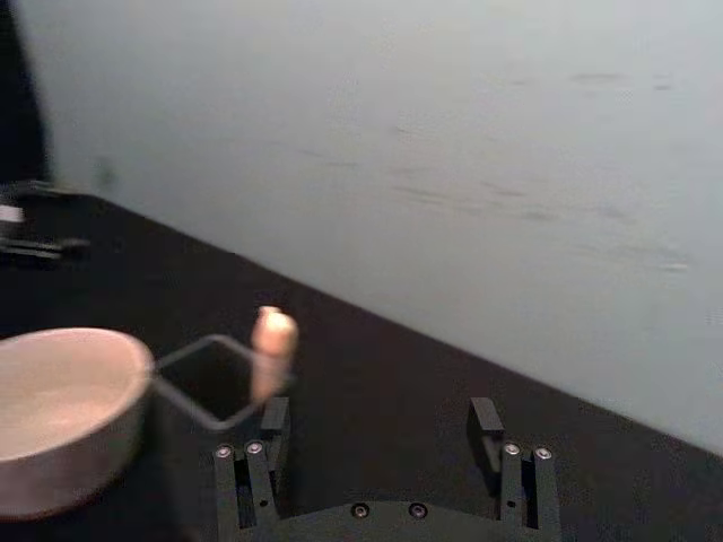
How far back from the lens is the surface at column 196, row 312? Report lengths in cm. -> 51.6
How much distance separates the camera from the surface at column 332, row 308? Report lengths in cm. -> 54.4
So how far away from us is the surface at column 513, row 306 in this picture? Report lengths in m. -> 0.453
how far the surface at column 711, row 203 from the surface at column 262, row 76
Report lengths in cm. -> 47.6
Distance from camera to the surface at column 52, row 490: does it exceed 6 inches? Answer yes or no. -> yes
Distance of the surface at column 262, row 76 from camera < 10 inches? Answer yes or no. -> no
